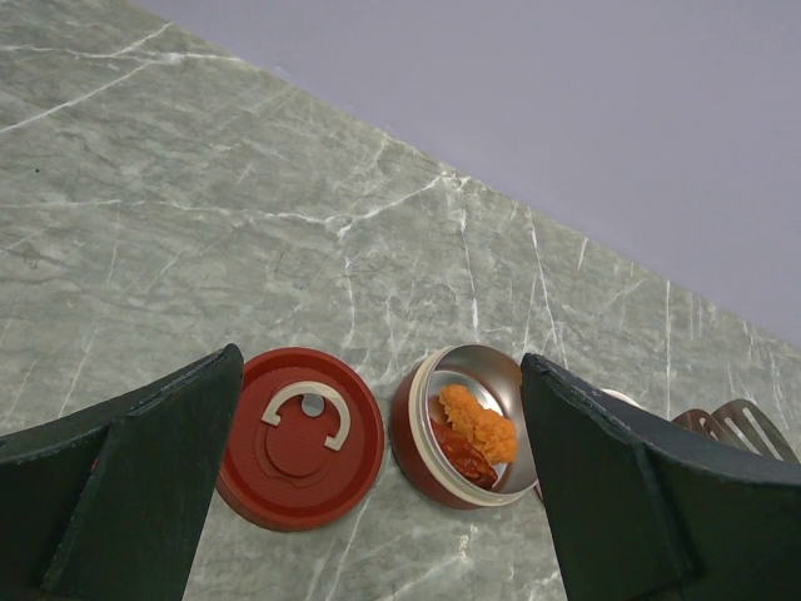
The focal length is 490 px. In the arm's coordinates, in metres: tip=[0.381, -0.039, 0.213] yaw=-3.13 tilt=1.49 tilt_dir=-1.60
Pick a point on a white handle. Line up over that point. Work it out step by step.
White handle: pixel (318, 388)
Spot straight below the gripper: (239, 488)
Offset right in the picture ≈ 0.036 m
Offset up in the picture ≈ 0.066 m
Picture right, in the arm's axes = (cos(yaw), sin(yaw)) = (cos(-3.13), sin(-3.13)) = (-1.000, -0.012)
Picture up, in the arm's axes = (-sin(yaw), cos(yaw)) = (0.012, -1.000)
Move = offset right · picture right + offset up · picture up = 0.036 · (-1.000, -0.012) + 0.066 · (0.012, -1.000) = (-0.035, -0.066) m
Goal = tip + move = (0.381, -0.039) + (-0.035, -0.066) = (0.346, -0.105) m
Length of the move = √((-0.035)² + (-0.066)²) = 0.075 m
Lined up before the move (within 0.02 m)? 0.075 ≥ 0.02, so no
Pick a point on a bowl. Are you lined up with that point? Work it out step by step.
Bowl: pixel (479, 368)
Spot straight below the gripper: (239, 488)
Offset right in the picture ≈ 0.161 m
Offset up in the picture ≈ 0.106 m
Picture right, in the arm's axes = (cos(yaw), sin(yaw)) = (cos(-3.13), sin(-3.13)) = (-1.000, -0.012)
Picture up, in the arm's axes = (-sin(yaw), cos(yaw)) = (0.012, -1.000)
Move = offset right · picture right + offset up · picture up = 0.161 · (-1.000, -0.012) + 0.106 · (0.012, -1.000) = (-0.160, -0.108) m
Goal = tip + move = (0.381, -0.039) + (-0.160, -0.108) = (0.221, -0.147) m
Length of the move = √((-0.160)² + (-0.108)²) = 0.193 m
Lined up (within 0.02 m)? 0.193 ≥ 0.02, so no
